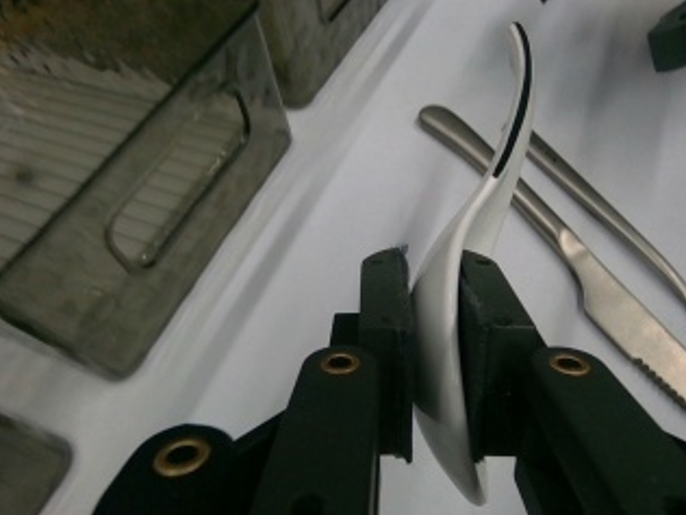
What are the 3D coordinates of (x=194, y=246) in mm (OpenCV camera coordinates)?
(-63, -5, 208)

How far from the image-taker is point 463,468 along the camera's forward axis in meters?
0.08

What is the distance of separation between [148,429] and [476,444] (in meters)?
0.15

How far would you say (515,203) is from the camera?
0.707ft

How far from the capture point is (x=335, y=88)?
0.28 meters

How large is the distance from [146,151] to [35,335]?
0.07 m

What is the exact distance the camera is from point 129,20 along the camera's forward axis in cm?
26.2

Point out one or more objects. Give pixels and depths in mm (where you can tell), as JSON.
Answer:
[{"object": "knife", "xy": [595, 292], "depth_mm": 188}, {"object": "white spoon", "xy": [472, 244]}]

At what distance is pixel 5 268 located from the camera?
13.8 cm

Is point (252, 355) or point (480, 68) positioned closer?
point (252, 355)

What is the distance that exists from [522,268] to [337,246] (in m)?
0.08

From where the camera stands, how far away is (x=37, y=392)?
20.0 centimetres

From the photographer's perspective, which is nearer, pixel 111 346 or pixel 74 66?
pixel 111 346

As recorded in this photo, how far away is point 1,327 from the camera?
201mm

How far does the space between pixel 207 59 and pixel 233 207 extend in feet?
0.22

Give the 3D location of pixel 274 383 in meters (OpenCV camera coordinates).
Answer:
(-0.026, 0.049, 0.188)

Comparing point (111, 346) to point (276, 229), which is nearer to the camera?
point (111, 346)

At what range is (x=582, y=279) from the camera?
19.1 cm
